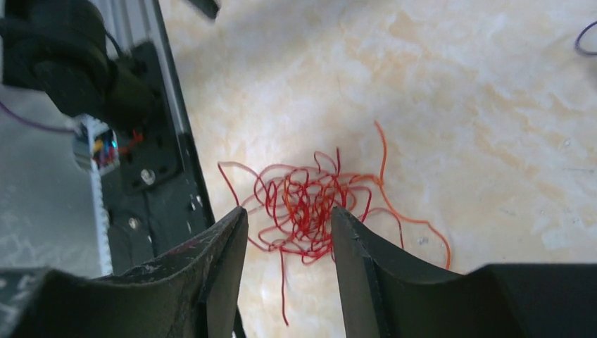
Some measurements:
Give me the depth of the spot at pixel (69, 65).
(A) 0.114 metres
(B) 0.239 metres
(C) 0.503 metres
(B)
Which one is closer up, the spot at pixel (105, 241) or the spot at pixel (98, 84)?
(A) the spot at pixel (98, 84)
(B) the spot at pixel (105, 241)
(A)
If I drew a straight line from the spot at pixel (79, 286) to the spot at pixel (105, 241), how long would it be?
(A) 0.707 metres
(B) 0.341 metres
(B)
How far into the scene is the spot at pixel (313, 201), counting from the camera?
(A) 0.734 metres
(B) 0.445 metres
(C) 1.212 metres
(D) 0.270 metres
(D)
which one closer to camera, the spot at pixel (79, 286) or the spot at pixel (208, 312)?
(A) the spot at pixel (79, 286)
(B) the spot at pixel (208, 312)
(A)
